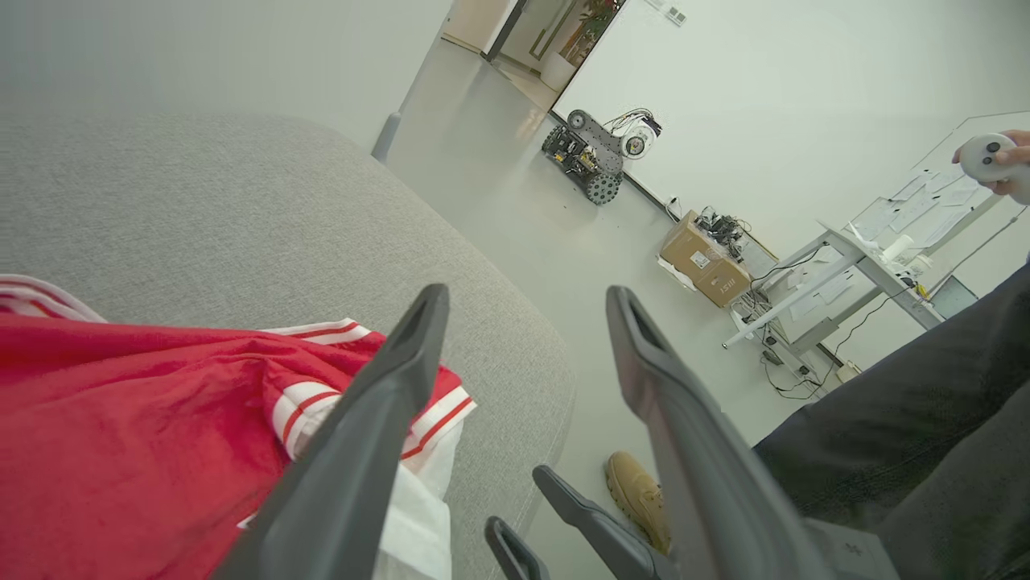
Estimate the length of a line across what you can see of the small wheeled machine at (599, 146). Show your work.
Real size ~ 58.4 cm
Edge pixels: (570, 176), (638, 109)
Apparent size = sqrt((638 - 570)**2 + (176 - 109)**2) = 95 px
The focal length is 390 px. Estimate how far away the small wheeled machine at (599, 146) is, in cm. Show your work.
Depth = focal length * real size / apparent size = 390 * 58.4 / 95 = 239.7 cm
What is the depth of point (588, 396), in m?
1.143
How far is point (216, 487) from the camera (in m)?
0.162
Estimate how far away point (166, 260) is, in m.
0.244
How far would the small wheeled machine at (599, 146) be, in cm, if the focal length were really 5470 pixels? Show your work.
Depth = focal length * real size / apparent size = 5470 * 58.4 / 95 = 3362.6 cm
